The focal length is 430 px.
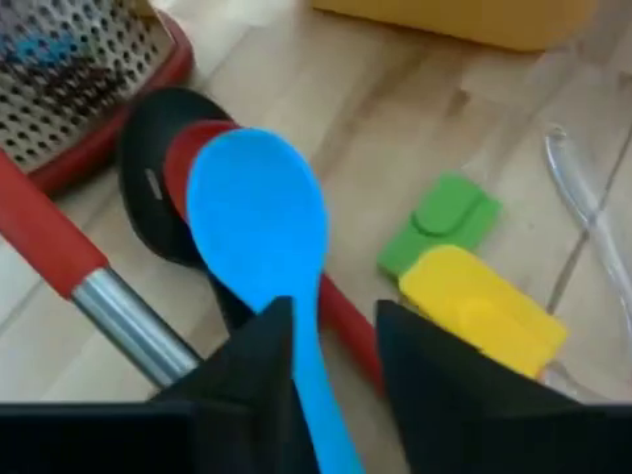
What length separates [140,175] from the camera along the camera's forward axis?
20.5 cm

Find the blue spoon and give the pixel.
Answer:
[260, 237]

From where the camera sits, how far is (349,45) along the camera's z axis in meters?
0.270

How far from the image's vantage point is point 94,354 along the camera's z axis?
20.0 centimetres

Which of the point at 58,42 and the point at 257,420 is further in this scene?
the point at 58,42

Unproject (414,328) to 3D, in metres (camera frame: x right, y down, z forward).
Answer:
(0.020, 0.019, 0.087)

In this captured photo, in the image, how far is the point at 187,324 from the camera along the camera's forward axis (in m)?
0.201

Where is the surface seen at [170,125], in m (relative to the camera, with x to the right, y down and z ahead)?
(-0.072, -0.055, 0.208)

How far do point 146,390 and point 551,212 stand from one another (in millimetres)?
203

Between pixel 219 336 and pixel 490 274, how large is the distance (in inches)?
4.79

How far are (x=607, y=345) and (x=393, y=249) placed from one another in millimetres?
93

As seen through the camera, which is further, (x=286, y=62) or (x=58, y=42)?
(x=286, y=62)

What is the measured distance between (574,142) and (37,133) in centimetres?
27.5

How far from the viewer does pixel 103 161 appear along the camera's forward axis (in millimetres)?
249

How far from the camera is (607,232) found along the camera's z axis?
0.194 meters

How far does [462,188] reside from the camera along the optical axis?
208 mm

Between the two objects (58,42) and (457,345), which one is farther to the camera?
(58,42)

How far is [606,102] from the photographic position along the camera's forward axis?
8.87 inches
